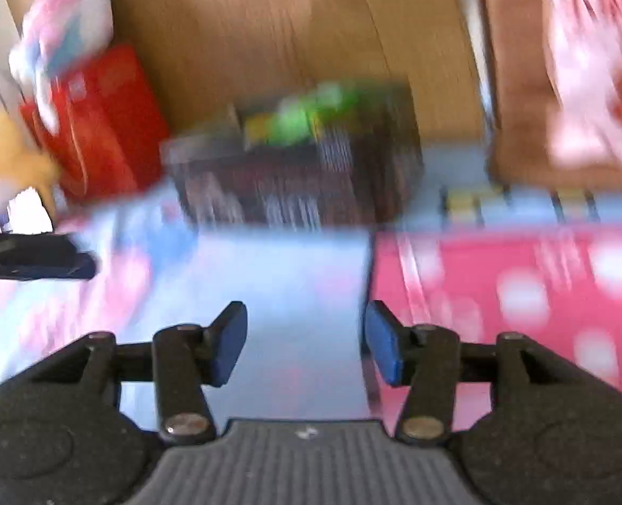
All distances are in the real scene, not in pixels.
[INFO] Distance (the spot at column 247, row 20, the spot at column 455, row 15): 9.1 in
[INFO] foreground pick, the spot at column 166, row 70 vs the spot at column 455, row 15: the spot at column 455, row 15
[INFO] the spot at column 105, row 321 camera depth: 11.4 in
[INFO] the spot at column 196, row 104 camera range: 19.9 in
